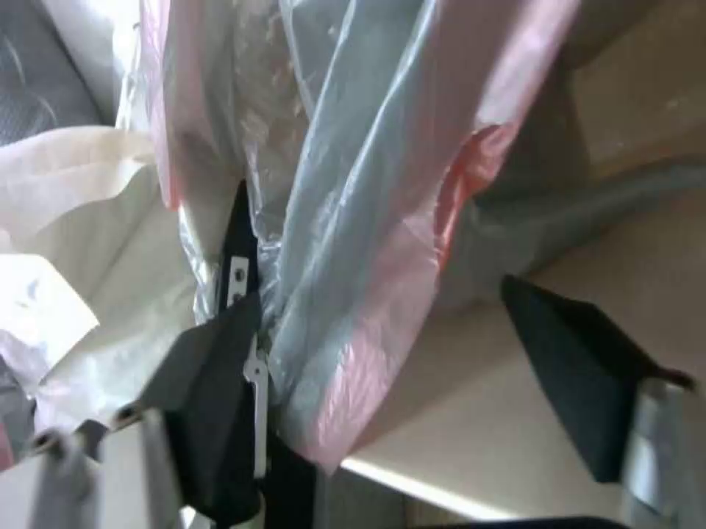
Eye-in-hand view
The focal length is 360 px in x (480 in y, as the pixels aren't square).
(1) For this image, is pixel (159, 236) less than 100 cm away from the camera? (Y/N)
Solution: Y
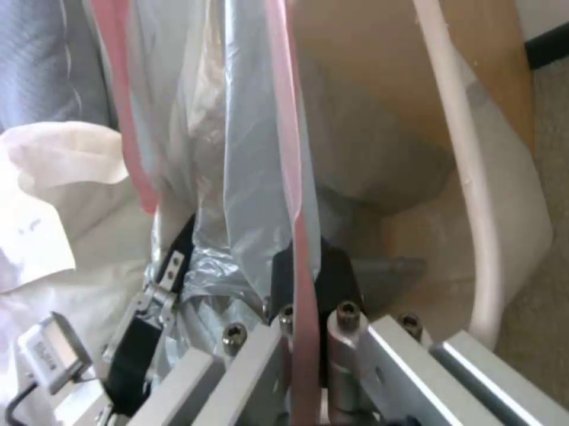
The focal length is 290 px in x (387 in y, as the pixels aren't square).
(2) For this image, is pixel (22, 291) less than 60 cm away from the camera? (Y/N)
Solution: Y
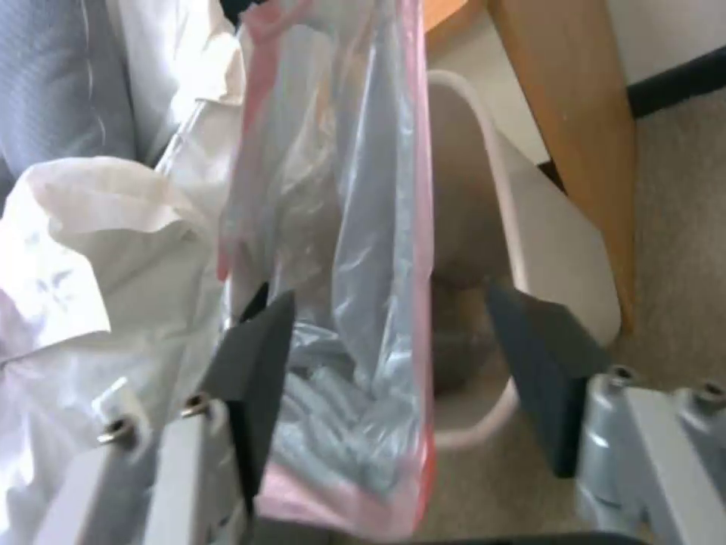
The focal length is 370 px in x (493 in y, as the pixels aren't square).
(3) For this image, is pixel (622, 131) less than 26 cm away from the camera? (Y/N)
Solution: N
